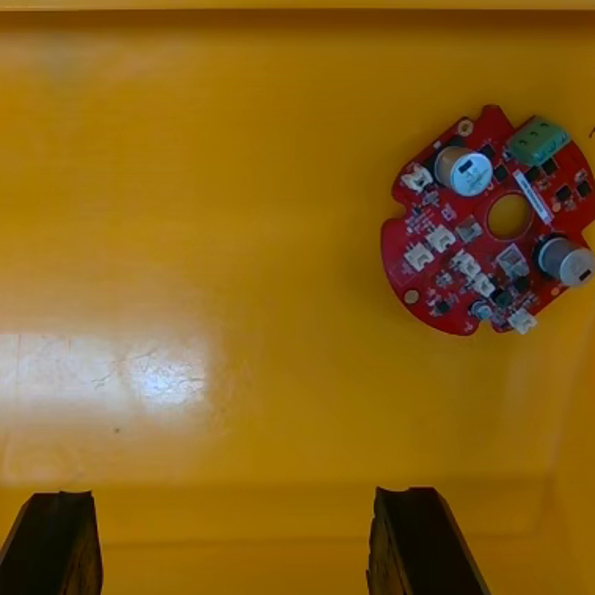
### The circuit board located at x=443, y=259 is fixed in place; which horizontal direction should the silver-topped capacitor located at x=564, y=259 be shifted to reach it?
left

### Horizontal position check: is the yellow plastic bin located at x=156, y=225 right or left of the circuit board located at x=443, y=259 in the image?
left

### Hey, can you tell me if the silver-topped capacitor is narrower than 1 in? Return a boolean.
true

